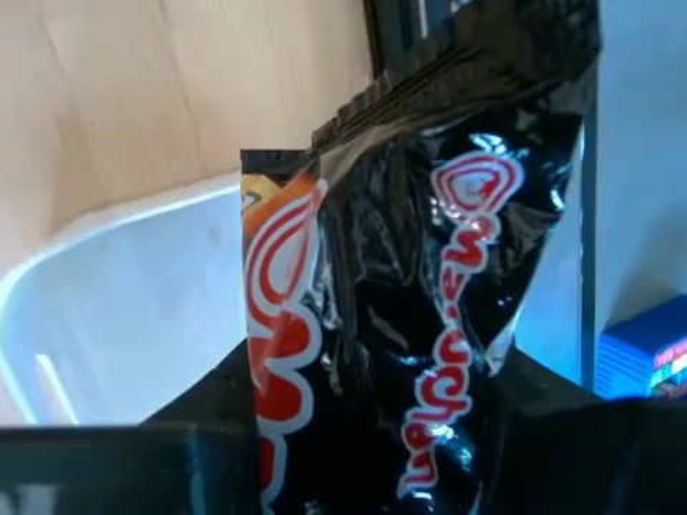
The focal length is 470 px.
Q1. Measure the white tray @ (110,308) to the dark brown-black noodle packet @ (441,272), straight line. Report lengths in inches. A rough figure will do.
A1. 8 inches.

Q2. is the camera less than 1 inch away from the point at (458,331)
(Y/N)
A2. N.

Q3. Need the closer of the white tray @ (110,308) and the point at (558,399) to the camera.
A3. The point at (558,399).

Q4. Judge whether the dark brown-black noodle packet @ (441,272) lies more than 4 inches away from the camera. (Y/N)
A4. N.

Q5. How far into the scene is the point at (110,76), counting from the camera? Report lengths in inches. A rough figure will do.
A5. 7 inches.

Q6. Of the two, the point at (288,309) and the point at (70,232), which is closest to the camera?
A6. The point at (288,309).

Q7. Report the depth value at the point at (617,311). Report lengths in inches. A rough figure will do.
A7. 78 inches.

